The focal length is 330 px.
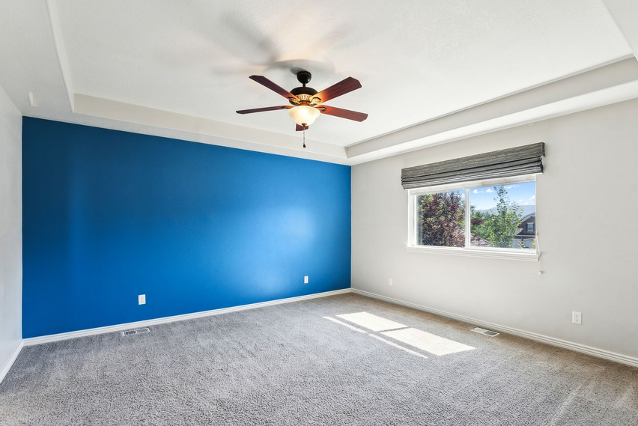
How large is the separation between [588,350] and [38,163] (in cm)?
584

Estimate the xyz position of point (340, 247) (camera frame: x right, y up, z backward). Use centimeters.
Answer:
(39, -63, -584)

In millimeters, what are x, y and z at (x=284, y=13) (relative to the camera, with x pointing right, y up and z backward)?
(-213, 1228, -2079)

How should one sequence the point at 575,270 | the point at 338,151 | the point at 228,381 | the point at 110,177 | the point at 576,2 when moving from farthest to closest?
the point at 338,151 → the point at 110,177 → the point at 575,270 → the point at 228,381 → the point at 576,2

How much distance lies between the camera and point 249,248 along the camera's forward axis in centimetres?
483

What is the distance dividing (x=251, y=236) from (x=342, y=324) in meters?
1.86

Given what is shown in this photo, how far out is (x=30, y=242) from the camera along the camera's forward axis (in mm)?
3436

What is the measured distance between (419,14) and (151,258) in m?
3.83

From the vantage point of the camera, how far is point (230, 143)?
449cm

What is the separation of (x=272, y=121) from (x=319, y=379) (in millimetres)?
3010

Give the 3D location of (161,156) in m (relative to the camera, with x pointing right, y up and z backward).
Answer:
(-1.99, 0.70, -4.21)

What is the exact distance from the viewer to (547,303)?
3318 mm

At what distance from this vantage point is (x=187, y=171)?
438cm

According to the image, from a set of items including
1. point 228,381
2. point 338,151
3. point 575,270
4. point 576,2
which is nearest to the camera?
point 576,2

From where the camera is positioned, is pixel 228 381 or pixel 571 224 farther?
pixel 571 224

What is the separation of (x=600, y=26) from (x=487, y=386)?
2.60m

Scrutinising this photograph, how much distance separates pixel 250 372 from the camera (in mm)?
2712

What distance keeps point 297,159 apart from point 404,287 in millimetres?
2646

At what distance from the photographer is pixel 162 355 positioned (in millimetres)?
3092

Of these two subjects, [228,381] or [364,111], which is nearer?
[228,381]

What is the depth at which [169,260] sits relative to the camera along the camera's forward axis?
4.20 meters

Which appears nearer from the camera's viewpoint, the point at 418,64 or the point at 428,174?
the point at 418,64

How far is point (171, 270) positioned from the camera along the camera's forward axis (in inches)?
166
